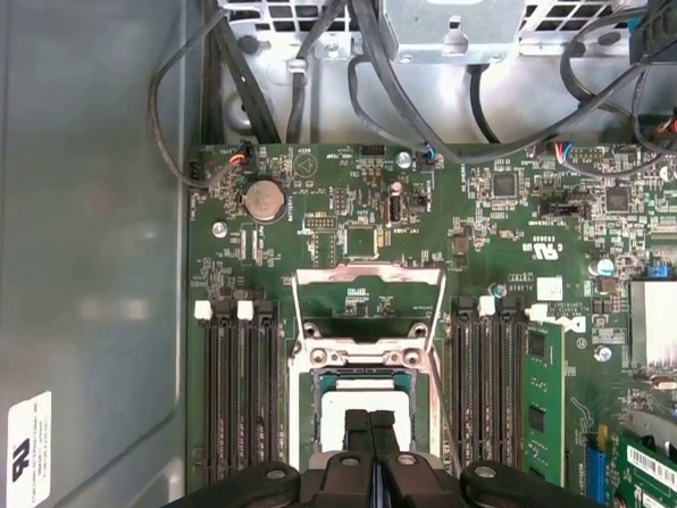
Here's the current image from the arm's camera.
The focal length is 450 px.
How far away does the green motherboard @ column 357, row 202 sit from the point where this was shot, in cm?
23.1 cm.
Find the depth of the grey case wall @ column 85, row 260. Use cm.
14.7 cm.
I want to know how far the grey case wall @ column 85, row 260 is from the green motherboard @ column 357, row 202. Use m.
0.128 m.
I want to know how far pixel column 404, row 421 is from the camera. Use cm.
21.7 cm.
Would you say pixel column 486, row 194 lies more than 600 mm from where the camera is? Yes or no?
No.
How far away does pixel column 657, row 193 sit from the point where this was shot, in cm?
22.8 cm.
